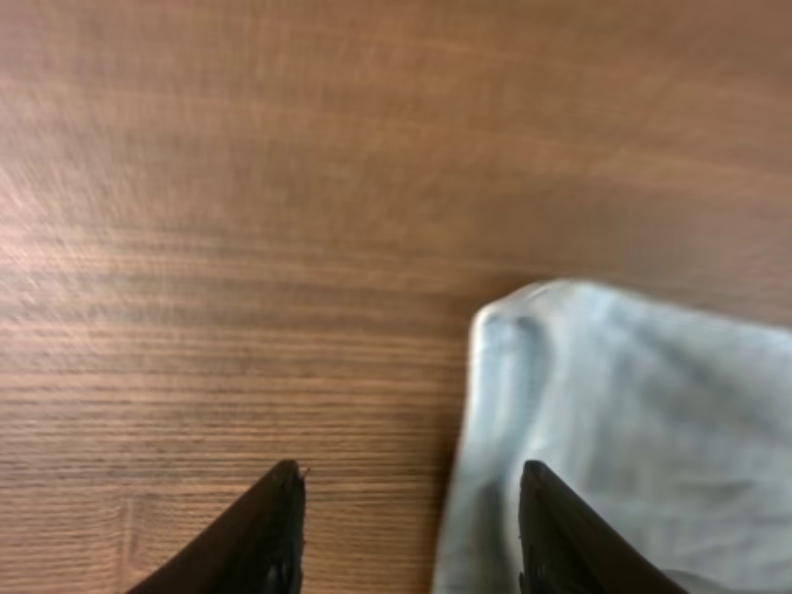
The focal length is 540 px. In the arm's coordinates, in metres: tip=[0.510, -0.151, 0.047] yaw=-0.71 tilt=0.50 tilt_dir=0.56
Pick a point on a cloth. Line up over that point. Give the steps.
Cloth: at (740, 436)
Spot straight below the gripper: (380, 417)
Error right in the image ≈ 0.119 m
Error up in the image ≈ -0.008 m
Image right, in the arm's axes = (cos(yaw), sin(yaw)) = (cos(-0.71), sin(-0.71)) = (0.758, -0.652)
Image up, in the arm's axes = (-sin(yaw), cos(yaw)) = (0.652, 0.758)
Move = error right · image right + error up · image up = 0.119 · (0.758, -0.652) + (-0.008) · (0.652, 0.758) = (0.085, -0.084) m
Target = tip + move = (0.510, -0.151) + (0.085, -0.084) = (0.595, -0.235) m
Length of the move = √(0.085² + (-0.084)²) = 0.120 m
Already lined up (within 0.02 m)? 0.120 ≥ 0.02, so no
